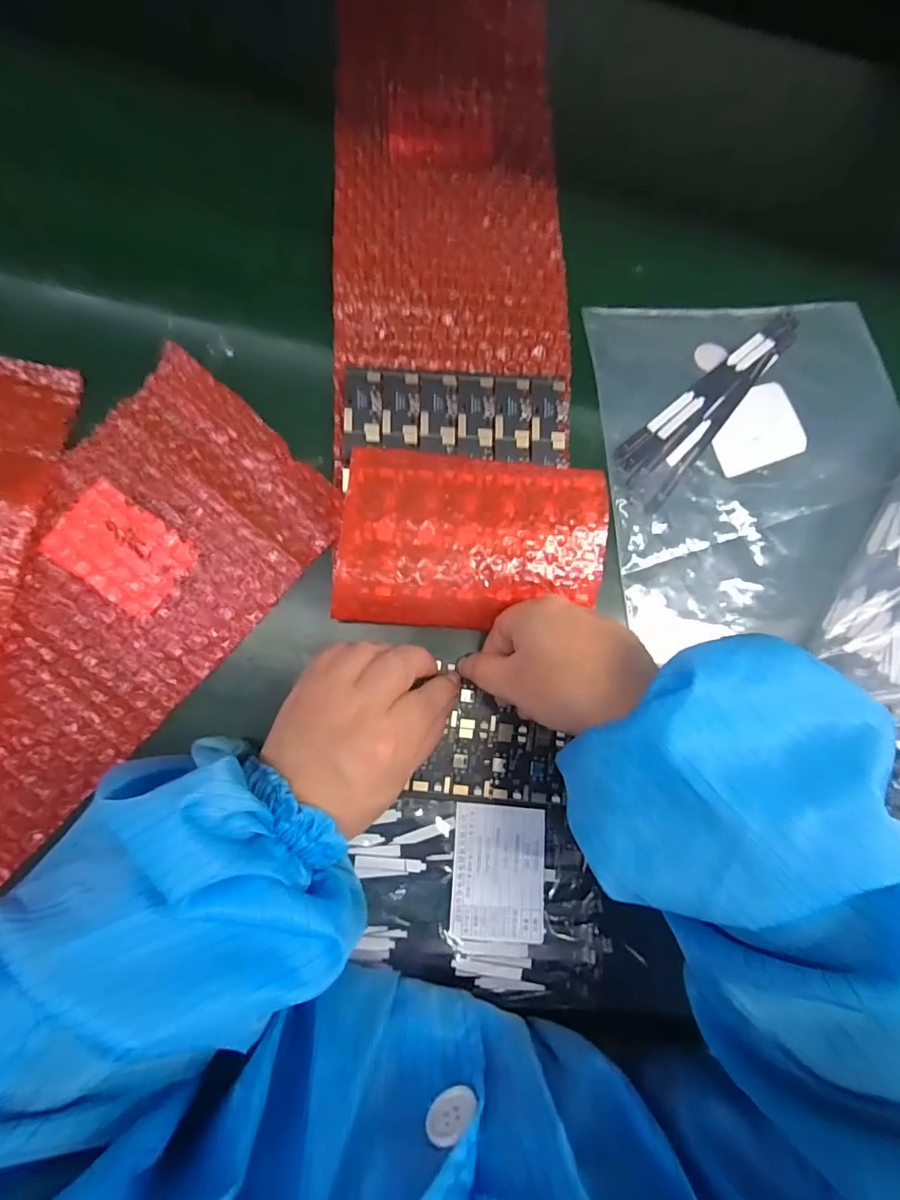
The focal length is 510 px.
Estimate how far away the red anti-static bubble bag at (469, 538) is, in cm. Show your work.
Opposite edges: (339, 530), (605, 557)
Physical span ≈ 14.7 cm
Apparent span = sqrt((605 - 339)^2 + (557 - 530)^2) = 267 px
Distance from the camera = focal length * physical span / apparent span = 510 * 14.7 / 267 = 28.1 cm
